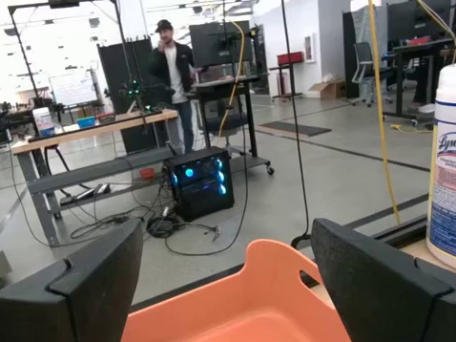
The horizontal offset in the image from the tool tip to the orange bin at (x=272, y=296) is 6 cm right.
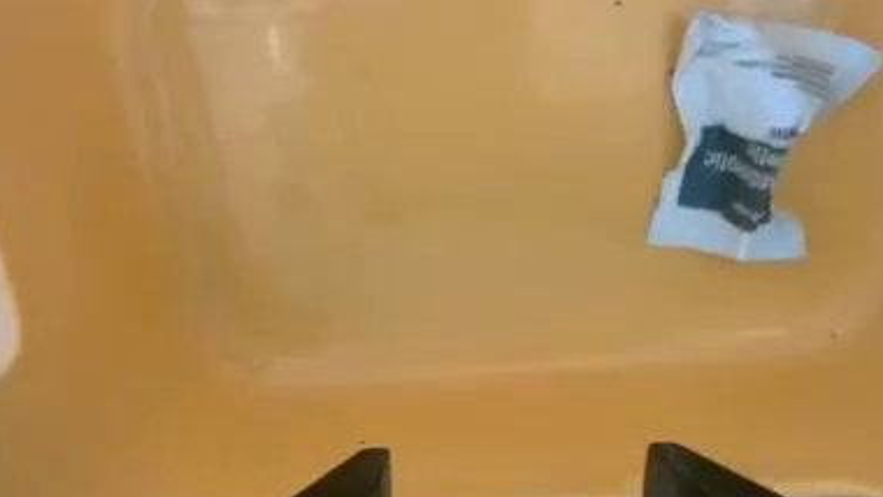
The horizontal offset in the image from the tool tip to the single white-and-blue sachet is 6 cm right.
